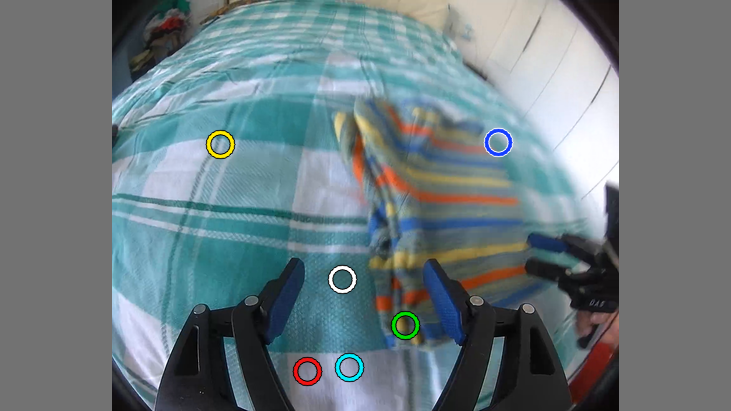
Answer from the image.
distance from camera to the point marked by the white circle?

The camera is 12.3 cm from the point marked by the white circle.

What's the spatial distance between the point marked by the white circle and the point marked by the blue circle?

Just about 36.2 cm.

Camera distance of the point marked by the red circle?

8.5 cm or so.

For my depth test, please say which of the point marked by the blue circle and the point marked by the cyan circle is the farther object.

It's the point marked by the blue circle.

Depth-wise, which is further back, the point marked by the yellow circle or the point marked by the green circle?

The point marked by the yellow circle, it's more distant.

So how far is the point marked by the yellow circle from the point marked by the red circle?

20.5 cm or so.

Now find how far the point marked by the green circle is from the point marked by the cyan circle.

Roughly 4.6 cm.

